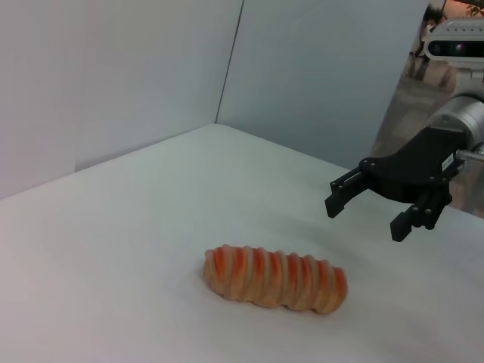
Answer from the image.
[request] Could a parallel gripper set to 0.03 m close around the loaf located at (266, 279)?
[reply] no
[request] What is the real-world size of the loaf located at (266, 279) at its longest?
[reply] 0.133 m
